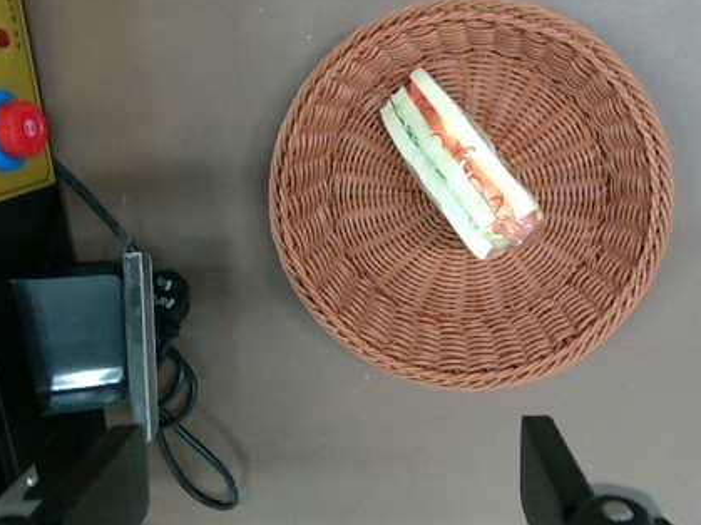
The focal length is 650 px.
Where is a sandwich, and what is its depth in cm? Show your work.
Position in the image: (460, 163)
Endpoints: (396, 89), (517, 245)
Size in the image = √((517 − 396)² + (245 − 89)²) = 197 px
True size ≈ 14.3 cm
Distance from the camera = focal length × true size ÷ size in the image = 650 × 14.3 ÷ 197 = 47.2 cm
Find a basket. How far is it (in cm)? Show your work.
Position in the image: (323, 263)
Endpoints: (268, 193), (673, 193)
Size in the image = 673 − 268 = 405 px
True size ≈ 29.3 cm
Distance from the camera = focal length × true size ÷ size in the image = 650 × 29.3 ÷ 405 = 47.0 cm
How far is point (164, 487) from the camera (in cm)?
57.6
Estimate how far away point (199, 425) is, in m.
0.56
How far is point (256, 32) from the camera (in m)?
0.51
